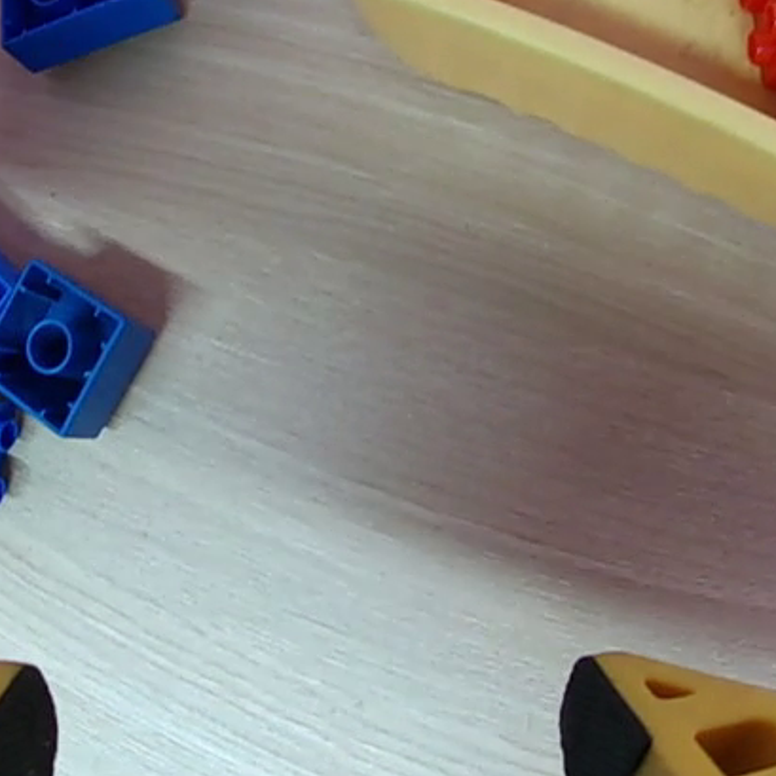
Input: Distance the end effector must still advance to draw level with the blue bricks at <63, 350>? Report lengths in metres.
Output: Around 0.109 m to go.
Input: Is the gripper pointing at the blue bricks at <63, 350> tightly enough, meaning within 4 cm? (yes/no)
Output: no
